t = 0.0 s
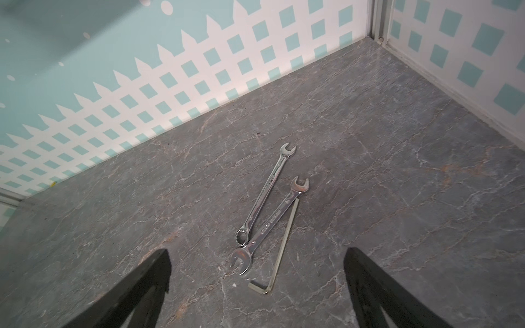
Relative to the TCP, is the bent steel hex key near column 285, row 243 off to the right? yes
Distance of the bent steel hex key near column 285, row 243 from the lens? about 23.0 centimetres
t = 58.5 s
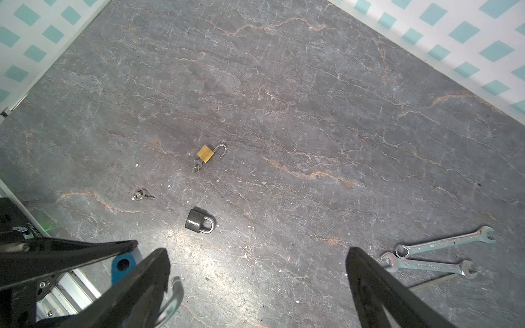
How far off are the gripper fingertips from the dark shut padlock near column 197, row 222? about 26.5 centimetres
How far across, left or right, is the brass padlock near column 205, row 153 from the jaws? left by 9.7 centimetres
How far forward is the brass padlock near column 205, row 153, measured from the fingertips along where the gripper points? about 25.6 centimetres
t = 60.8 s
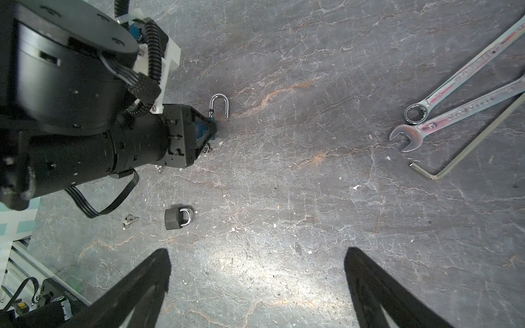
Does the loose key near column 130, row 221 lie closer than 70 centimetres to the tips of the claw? yes
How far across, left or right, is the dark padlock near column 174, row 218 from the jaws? left by 13.4 centimetres
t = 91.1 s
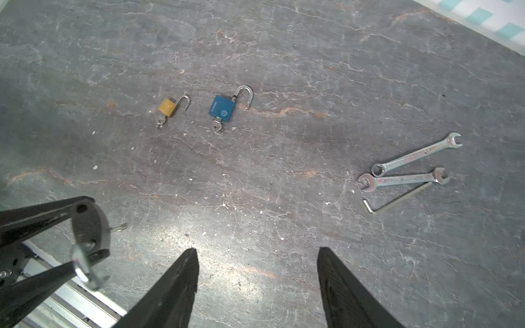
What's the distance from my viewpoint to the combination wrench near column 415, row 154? about 31.3 centimetres
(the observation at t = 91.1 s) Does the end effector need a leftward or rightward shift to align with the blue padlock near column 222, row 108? left
